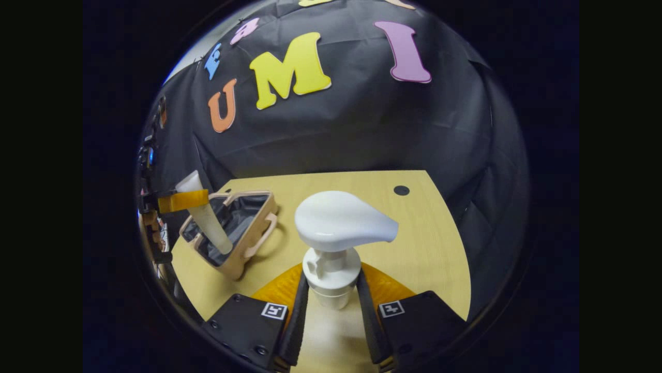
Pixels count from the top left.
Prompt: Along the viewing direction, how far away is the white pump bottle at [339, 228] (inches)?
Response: Depth: 3.0in.

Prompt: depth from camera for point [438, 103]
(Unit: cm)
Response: Roughly 43.7cm from the viewpoint.

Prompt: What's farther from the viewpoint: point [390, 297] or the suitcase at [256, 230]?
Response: The suitcase at [256, 230] lies farther out.

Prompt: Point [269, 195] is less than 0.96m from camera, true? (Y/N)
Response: Y

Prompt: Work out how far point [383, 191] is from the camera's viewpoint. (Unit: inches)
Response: Estimated at 21.5in.

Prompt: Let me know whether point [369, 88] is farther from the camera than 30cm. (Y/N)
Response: Y

